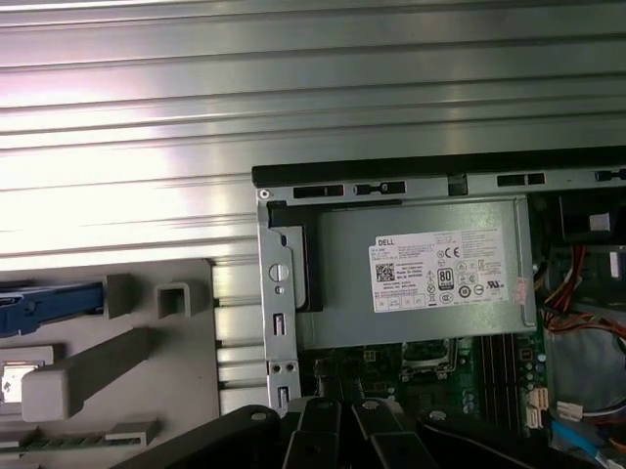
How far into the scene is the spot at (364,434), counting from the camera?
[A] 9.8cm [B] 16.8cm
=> A
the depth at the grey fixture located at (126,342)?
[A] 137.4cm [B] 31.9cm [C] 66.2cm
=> B
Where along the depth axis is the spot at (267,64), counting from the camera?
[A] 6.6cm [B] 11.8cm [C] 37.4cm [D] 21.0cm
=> C
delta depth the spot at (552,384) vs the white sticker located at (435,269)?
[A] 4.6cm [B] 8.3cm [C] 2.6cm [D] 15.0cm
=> D
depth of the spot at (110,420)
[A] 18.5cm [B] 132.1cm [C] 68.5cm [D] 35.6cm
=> D
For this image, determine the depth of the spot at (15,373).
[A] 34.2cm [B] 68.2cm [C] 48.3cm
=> A
